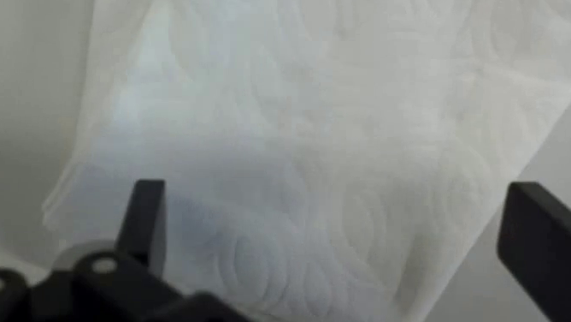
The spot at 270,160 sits 20.7 cm from the camera.
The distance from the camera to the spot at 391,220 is 22.3 cm.
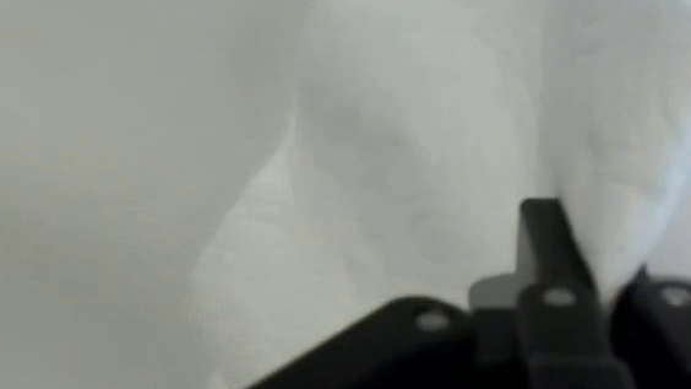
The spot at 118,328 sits 30.9 cm from the camera.
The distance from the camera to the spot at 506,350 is 12.3 cm.
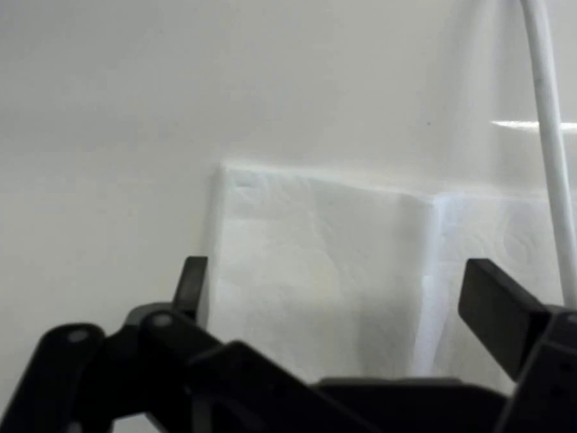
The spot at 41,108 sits 25.4 cm from the camera.
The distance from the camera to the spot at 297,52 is 26.2 cm.
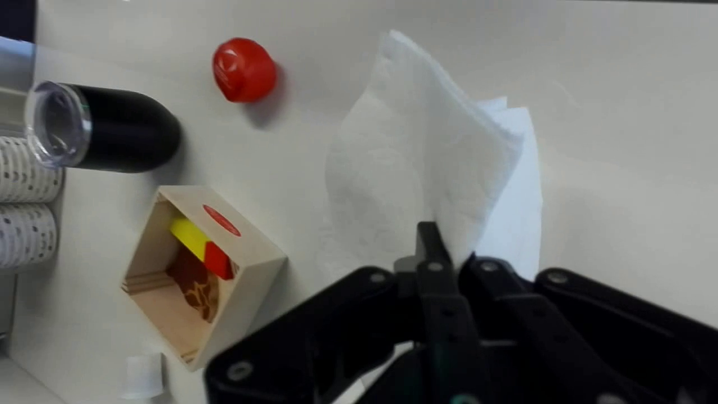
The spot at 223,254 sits 40.0 cm from the camera.
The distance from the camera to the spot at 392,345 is 12.6 cm.
